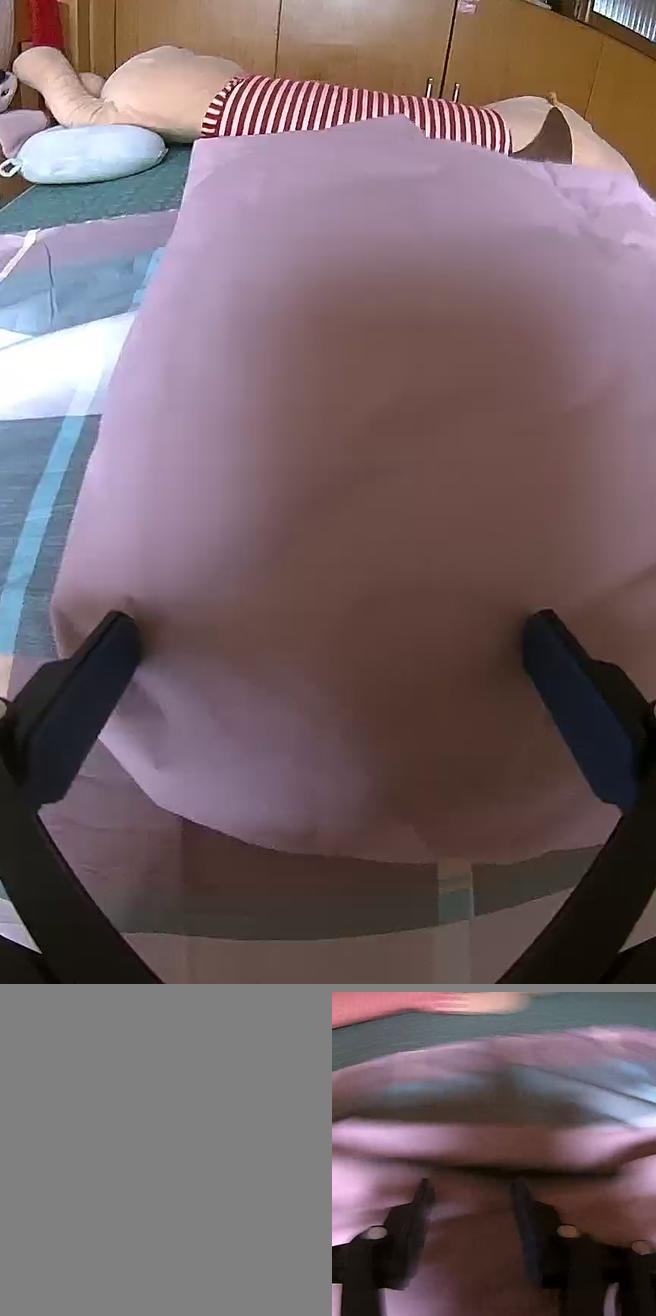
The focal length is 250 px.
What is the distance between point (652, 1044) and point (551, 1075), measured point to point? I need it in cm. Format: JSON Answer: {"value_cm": 25.5}
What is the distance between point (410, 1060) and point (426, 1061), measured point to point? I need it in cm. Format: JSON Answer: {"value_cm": 2.4}
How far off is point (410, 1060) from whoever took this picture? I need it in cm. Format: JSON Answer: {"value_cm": 33.1}
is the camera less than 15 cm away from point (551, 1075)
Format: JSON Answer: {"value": false}
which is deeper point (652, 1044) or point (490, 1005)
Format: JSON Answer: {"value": "point (490, 1005)"}
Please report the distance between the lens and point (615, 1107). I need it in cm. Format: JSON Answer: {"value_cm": 30.0}
